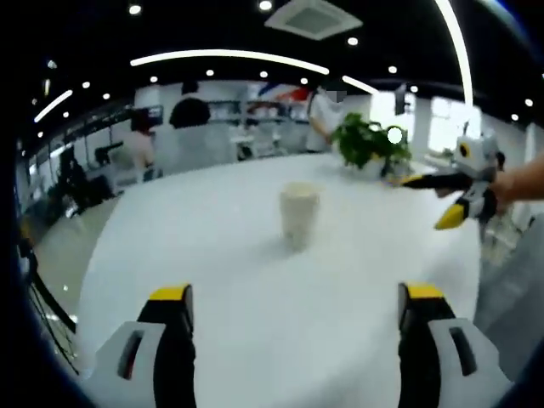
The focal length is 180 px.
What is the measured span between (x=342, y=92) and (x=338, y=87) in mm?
52

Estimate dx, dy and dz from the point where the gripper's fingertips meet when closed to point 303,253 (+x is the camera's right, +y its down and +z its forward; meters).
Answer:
(0.027, 0.033, 0.206)

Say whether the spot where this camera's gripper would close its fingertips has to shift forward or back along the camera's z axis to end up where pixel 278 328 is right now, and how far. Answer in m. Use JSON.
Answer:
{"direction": "forward", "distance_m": 0.068}

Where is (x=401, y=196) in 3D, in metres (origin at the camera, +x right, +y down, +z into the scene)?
(0.438, -0.047, 0.614)

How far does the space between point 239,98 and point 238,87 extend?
1.185 ft

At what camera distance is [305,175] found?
0.802 m

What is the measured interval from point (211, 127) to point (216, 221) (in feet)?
2.550

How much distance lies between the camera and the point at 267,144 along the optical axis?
9.327ft

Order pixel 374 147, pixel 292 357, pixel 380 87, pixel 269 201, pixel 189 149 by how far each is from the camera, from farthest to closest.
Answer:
pixel 380 87 > pixel 189 149 > pixel 374 147 > pixel 269 201 > pixel 292 357

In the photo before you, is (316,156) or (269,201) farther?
(316,156)

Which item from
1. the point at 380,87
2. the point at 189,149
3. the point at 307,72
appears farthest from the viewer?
the point at 307,72

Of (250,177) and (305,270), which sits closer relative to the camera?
(305,270)

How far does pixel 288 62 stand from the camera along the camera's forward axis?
3112 millimetres

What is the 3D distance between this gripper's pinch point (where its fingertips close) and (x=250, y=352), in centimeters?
12.9

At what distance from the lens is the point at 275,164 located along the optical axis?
1.003 m

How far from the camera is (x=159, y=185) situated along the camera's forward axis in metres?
0.701

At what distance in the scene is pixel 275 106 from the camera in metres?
4.994

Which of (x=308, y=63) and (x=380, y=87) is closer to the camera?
(x=308, y=63)

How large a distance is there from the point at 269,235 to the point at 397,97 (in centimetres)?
232.9

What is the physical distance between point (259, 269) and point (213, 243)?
0.123m

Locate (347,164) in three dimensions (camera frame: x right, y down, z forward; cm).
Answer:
(31.2, -24.1, 93.1)

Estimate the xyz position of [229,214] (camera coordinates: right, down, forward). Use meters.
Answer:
(-0.161, 0.015, 0.462)

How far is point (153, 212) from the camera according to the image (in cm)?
45.8

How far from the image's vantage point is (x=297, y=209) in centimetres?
30.2

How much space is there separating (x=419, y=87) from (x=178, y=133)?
5937 mm

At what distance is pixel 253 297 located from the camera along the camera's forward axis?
0.772 ft

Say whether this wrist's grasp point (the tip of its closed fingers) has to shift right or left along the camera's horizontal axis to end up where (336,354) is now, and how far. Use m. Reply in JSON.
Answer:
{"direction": "right", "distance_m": 0.057}
